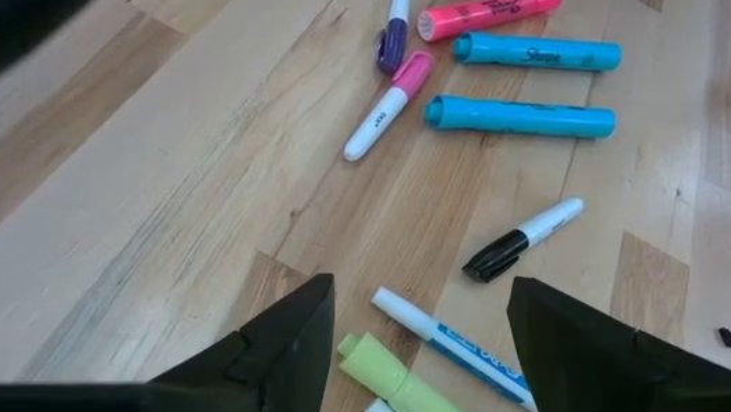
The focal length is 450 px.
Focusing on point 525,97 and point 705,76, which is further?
point 705,76

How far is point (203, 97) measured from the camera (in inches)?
9.02

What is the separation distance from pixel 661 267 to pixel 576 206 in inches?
2.55

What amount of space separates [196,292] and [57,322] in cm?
5.0

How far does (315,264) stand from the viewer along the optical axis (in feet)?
0.671

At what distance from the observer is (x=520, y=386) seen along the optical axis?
19.0cm

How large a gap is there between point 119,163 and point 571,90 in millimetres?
271

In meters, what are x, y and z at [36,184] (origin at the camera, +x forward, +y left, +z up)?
(0.192, 0.138, 0.009)

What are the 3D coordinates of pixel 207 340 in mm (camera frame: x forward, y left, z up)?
(180, 63, -54)

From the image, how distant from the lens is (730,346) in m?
0.235

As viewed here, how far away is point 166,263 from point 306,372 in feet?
0.434

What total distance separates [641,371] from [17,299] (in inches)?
8.03

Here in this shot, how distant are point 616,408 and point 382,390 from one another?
12.4cm

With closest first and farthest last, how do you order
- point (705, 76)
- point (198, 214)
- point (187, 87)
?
point (198, 214) → point (187, 87) → point (705, 76)

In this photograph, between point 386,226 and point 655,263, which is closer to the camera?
point 386,226

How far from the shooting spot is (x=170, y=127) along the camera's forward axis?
0.218 metres

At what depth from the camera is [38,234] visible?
0.602 feet

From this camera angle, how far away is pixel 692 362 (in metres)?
0.062

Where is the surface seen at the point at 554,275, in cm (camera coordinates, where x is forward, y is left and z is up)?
(23.1, -10.0, -3.7)

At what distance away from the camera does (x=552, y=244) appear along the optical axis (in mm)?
239

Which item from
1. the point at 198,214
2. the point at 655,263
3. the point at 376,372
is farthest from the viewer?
the point at 655,263

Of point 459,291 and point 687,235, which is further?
point 687,235

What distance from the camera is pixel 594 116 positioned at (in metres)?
0.265
